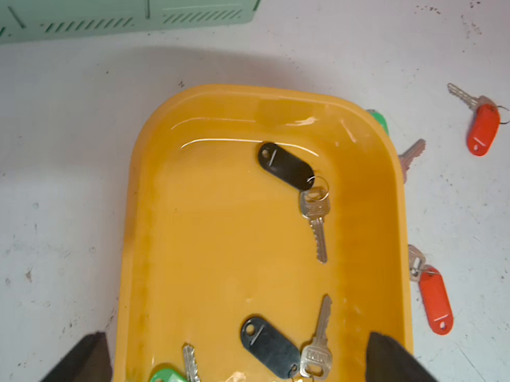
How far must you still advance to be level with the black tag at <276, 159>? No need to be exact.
about 174 mm

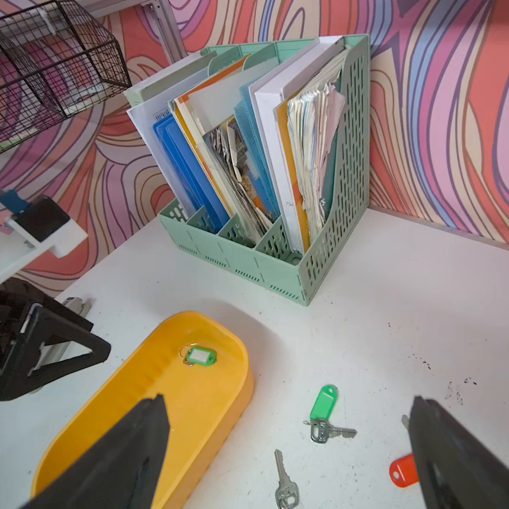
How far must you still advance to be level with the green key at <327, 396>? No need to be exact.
about 187 mm

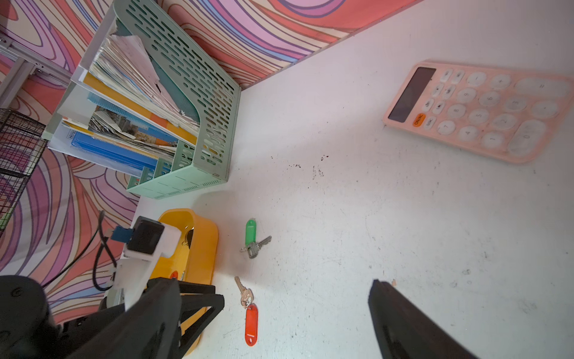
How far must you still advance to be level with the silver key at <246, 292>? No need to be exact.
about 156 mm

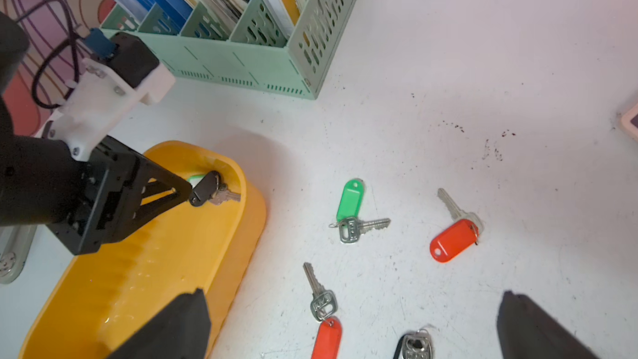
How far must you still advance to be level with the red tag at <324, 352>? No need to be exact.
about 105 mm

